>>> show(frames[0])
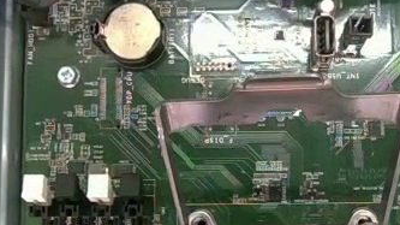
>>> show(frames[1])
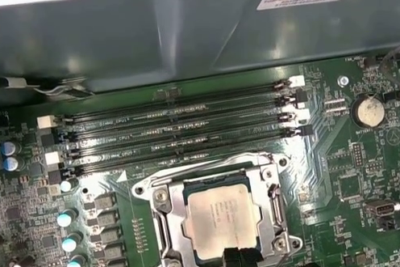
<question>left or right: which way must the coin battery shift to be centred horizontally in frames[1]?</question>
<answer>left</answer>
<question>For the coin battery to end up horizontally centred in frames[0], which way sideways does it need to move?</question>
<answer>right</answer>
